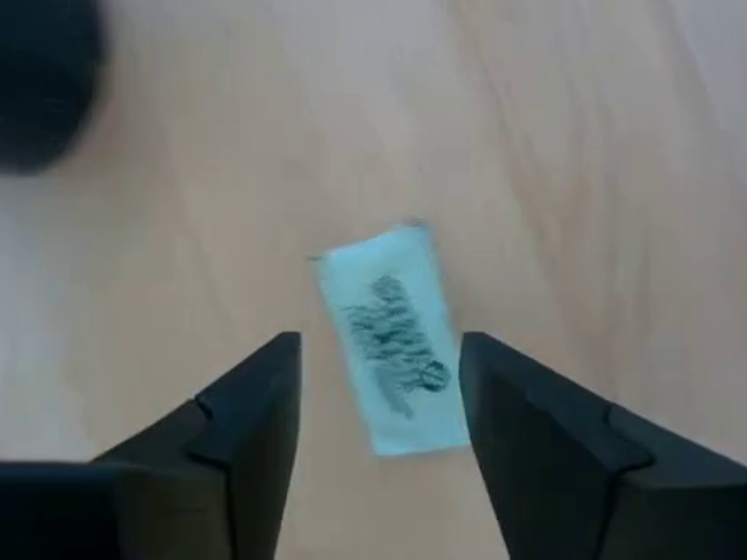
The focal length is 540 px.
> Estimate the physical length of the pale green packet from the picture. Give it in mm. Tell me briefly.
Around 64 mm, longest side.
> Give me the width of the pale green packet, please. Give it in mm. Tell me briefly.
33 mm, roughly.
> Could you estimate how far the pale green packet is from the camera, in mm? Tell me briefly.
Maybe 159 mm.
